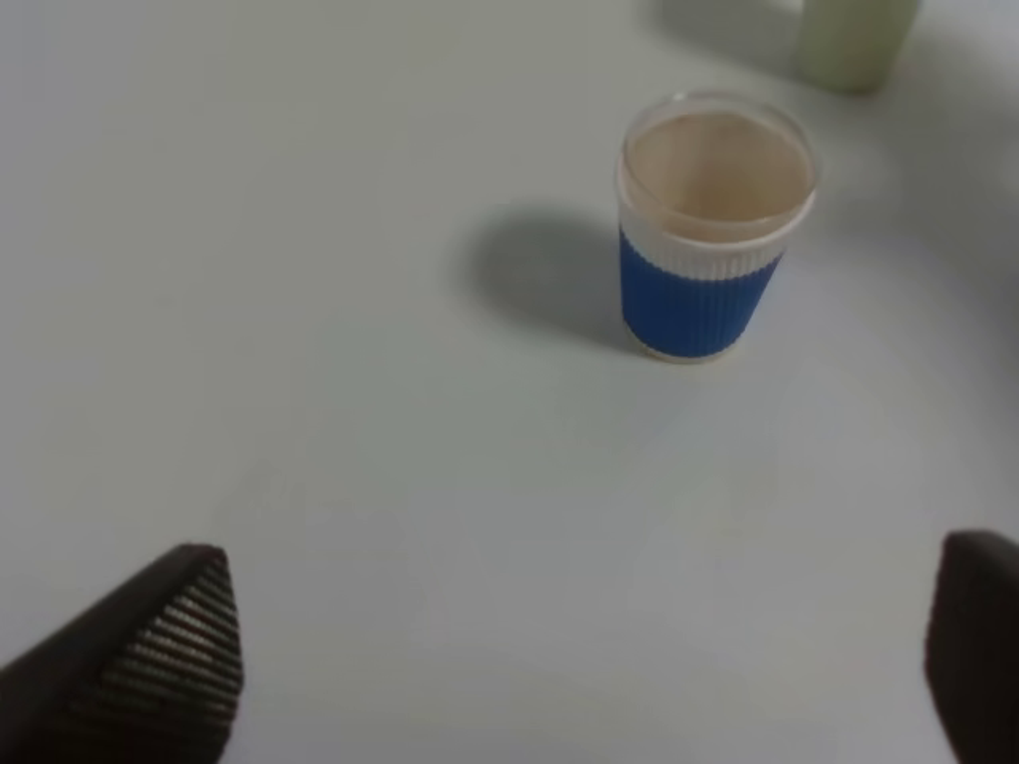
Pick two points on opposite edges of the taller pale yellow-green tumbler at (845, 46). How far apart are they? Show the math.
True span ~ 3.3 cm
Edges: (795, 46), (901, 46)
Span in pixels = 901 - 795 = 106 px
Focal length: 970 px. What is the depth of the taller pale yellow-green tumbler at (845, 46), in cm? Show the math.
Distance = focal length * true span / span in pixels = 970 * 3.3 / 106 = 30.2 cm
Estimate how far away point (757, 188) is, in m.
0.226
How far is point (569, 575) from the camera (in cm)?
23.3
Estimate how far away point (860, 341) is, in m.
0.270
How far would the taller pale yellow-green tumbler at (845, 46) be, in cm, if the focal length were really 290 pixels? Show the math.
Distance = focal length * true span / span in pixels = 290 * 3.3 / 106 = 9.0 cm
